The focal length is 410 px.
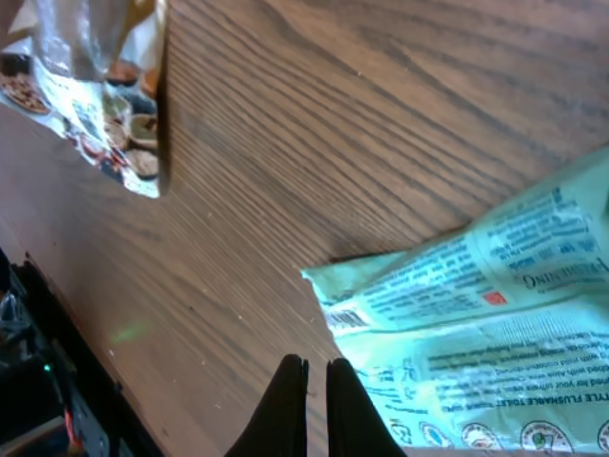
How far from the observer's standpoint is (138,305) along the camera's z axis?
0.321m

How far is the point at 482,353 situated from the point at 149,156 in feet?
0.655

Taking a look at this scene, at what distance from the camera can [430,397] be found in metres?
0.123

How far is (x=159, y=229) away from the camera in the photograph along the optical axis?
0.273 metres

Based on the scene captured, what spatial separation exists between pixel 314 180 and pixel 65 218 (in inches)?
11.99

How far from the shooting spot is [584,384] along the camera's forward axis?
9.1cm

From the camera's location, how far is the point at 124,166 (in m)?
0.245

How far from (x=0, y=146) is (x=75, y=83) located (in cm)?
33.6

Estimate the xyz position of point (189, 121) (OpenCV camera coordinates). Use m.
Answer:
(-0.061, -0.058, 0.224)

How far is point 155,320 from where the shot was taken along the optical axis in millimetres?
308

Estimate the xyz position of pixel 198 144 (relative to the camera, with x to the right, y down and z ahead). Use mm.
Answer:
(-56, -45, 224)

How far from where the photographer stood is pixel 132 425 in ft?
1.239

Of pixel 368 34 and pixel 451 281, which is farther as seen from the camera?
pixel 368 34

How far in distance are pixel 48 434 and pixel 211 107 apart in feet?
1.253

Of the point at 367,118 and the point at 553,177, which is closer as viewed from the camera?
the point at 553,177

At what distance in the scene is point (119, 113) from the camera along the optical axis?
0.729 feet

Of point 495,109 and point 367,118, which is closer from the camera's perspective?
point 495,109

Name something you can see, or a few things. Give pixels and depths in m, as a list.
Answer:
- small barcode (348, 316): 0.143 m
